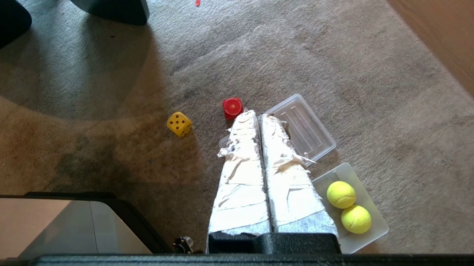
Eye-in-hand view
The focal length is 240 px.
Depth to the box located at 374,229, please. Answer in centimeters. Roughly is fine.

56cm

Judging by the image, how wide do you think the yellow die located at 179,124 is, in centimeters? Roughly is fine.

6cm

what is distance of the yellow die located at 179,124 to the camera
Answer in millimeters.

614mm

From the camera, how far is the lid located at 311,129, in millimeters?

657mm

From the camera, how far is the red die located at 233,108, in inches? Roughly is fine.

25in

